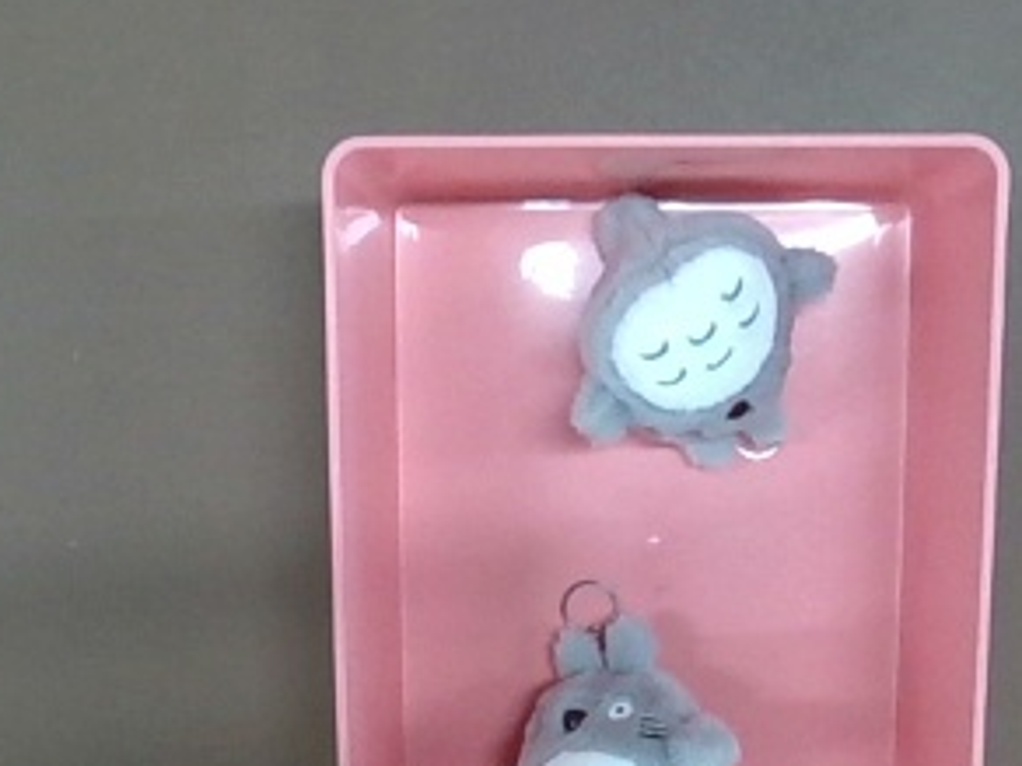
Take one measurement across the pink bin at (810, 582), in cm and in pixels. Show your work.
Physical size ≈ 24.6 cm
Opposite edges: (334, 566), (988, 566)
Size in pixels = 988 - 334 = 654 px
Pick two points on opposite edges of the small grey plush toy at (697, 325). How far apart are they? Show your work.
Physical size ≈ 9.0 cm
Opposite edges: (672, 441), (723, 213)
Size in pixels = sqrt((723 - 672)^2 + (441 - 213)^2) = 234 px
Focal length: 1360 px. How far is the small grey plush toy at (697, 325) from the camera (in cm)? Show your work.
Distance from the camera = focal length * physical size / size in pixels = 1360 * 9.0 / 234 = 52.3 cm
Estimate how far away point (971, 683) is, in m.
0.506
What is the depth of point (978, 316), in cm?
49.6
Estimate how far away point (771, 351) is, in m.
0.523
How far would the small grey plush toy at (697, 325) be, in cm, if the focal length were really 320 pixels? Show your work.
Distance from the camera = focal length * physical size / size in pixels = 320 * 9.0 / 234 = 12.3 cm
